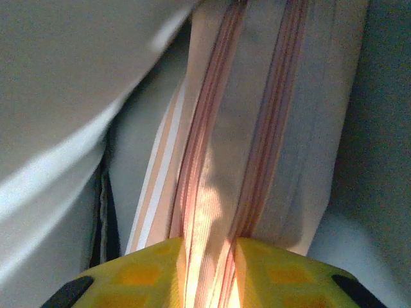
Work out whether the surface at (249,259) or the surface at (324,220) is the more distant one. The surface at (324,220) is deeper.
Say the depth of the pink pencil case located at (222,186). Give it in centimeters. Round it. Maybe 9 cm.
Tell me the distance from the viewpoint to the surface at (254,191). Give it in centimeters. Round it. 8 cm.
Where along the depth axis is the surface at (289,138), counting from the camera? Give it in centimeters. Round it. I'd estimate 8 cm.
